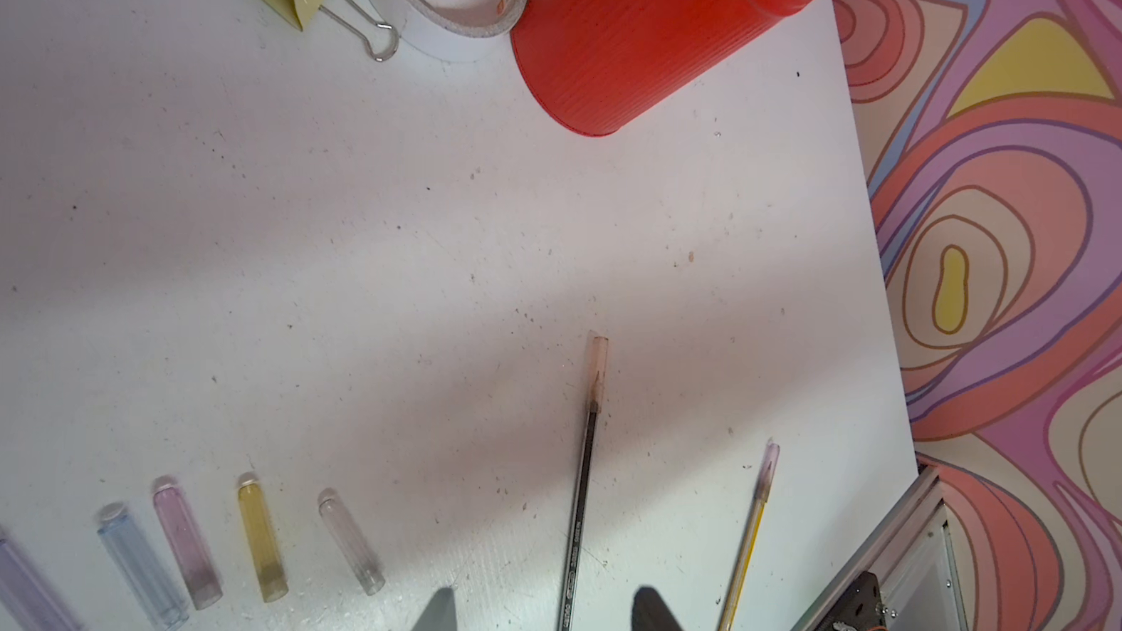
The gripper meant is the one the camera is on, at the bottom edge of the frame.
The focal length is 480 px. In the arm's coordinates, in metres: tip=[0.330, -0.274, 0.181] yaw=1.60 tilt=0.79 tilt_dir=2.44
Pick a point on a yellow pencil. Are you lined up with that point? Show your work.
Yellow pencil: at (772, 447)
Spot straight below the gripper: (354, 486)
Gap right in the picture ≈ 0.345 m
Gap up in the picture ≈ -0.004 m
Picture right, in the arm's axes = (cos(yaw), sin(yaw)) = (cos(1.60), sin(1.60)) = (-0.029, 1.000)
Picture up, in the arm's axes = (-sin(yaw), cos(yaw)) = (-1.000, -0.029)
Move = gap right × picture right + gap up × picture up = 0.345 × (-0.029, 1.000) + (-0.004) × (-1.000, -0.029) = (-0.006, 0.345) m
New position = tip + move = (0.330, -0.274) + (-0.006, 0.345) = (0.324, 0.071) m
Distance to move = √((-0.006)² + 0.345²) = 0.345 m
Lined up (within 0.02 m)? 0.345 ≥ 0.02, so no
